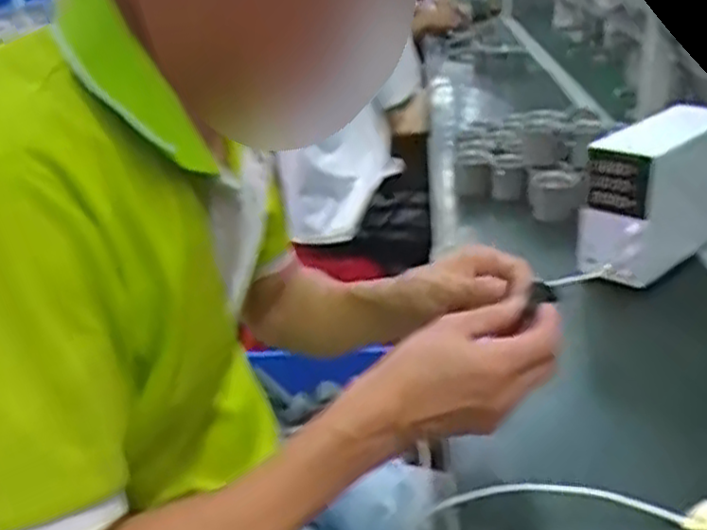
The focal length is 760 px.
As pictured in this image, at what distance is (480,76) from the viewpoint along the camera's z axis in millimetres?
1915

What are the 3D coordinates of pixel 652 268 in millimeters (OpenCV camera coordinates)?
(313, 3, 806)

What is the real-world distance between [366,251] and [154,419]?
1.04 meters

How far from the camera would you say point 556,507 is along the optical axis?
0.52 meters

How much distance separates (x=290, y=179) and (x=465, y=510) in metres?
0.90

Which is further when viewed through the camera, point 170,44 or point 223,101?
point 223,101

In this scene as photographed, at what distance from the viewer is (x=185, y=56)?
0.38 meters

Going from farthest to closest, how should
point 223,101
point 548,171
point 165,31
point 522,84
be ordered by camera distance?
1. point 522,84
2. point 548,171
3. point 223,101
4. point 165,31

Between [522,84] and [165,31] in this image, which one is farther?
[522,84]

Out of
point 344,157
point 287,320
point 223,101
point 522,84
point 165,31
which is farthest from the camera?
point 522,84

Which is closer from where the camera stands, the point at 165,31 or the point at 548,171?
the point at 165,31

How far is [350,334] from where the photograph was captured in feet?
2.33

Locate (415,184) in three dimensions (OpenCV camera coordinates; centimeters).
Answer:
(12.3, -16.2, 152.7)

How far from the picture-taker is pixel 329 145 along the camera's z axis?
1.37 m

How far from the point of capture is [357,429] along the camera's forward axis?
0.44 metres

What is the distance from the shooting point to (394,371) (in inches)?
18.06

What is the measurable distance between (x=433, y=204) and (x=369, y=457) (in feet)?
2.66

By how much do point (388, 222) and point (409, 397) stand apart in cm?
104.8

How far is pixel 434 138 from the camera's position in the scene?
1328 mm

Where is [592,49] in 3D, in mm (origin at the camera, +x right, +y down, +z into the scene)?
(635, -572, 2037)

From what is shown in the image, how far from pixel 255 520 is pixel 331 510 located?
33.7 cm

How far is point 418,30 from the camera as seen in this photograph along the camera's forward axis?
6.846ft

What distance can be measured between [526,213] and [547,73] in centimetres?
84.4
